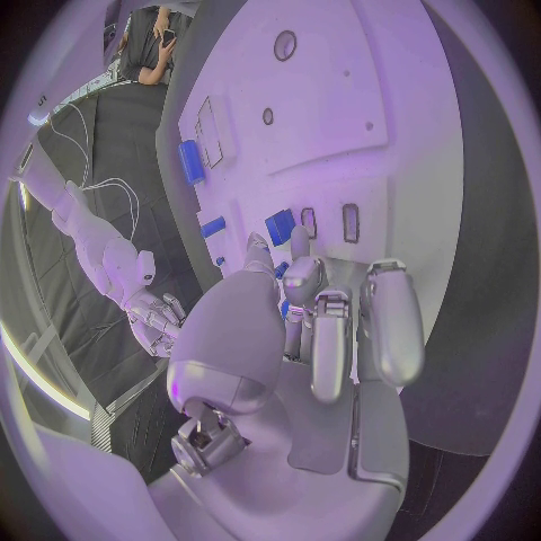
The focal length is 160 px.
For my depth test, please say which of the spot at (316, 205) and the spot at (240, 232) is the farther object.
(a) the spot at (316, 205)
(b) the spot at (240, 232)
b
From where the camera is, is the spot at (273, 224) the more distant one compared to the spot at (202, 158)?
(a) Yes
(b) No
b
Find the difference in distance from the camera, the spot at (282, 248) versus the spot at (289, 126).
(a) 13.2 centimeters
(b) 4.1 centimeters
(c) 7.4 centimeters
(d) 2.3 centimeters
c
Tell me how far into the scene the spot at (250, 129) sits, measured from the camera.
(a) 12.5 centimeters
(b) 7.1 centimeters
a
